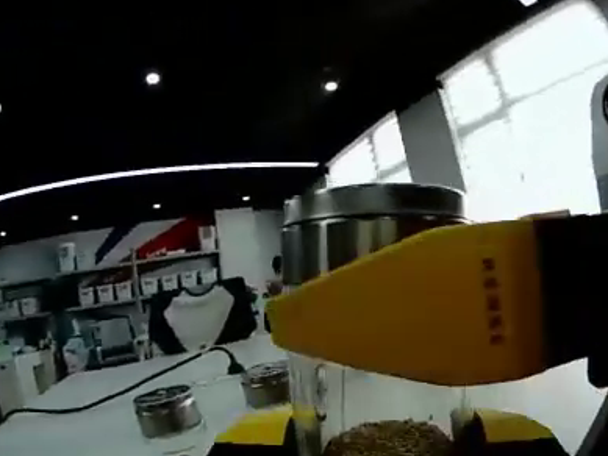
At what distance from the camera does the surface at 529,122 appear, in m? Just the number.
2.009
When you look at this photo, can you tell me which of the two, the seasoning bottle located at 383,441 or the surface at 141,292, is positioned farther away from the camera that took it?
surface at 141,292
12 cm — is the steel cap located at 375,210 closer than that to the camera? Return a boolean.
true
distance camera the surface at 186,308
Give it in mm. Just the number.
1288
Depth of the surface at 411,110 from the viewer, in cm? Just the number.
314.0
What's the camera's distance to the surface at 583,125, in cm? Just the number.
158.9
